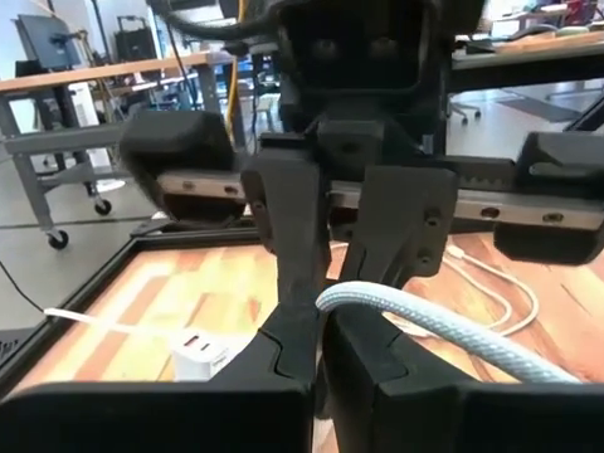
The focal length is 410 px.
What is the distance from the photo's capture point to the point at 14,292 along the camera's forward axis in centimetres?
212.8

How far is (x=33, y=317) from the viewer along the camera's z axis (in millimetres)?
1889

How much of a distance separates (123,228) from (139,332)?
2.60m

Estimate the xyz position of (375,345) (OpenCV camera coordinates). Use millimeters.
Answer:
(12, 20, 70)

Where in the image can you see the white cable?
[434, 326]

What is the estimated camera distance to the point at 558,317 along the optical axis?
0.40 metres

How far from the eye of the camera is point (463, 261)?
20.24 inches

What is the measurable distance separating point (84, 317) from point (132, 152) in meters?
0.38

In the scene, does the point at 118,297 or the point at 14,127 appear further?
the point at 14,127

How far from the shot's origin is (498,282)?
464 mm

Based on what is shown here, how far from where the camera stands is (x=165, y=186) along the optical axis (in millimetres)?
182

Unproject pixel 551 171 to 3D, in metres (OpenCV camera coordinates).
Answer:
(0.081, -0.018, 0.135)

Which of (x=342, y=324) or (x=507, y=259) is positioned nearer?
(x=342, y=324)

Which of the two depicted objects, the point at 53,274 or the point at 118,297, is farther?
the point at 53,274

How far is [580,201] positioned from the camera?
14.1 centimetres

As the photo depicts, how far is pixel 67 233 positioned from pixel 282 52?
3132 mm

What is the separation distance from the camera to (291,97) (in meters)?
0.16

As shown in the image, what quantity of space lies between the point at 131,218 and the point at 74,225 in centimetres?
42.8
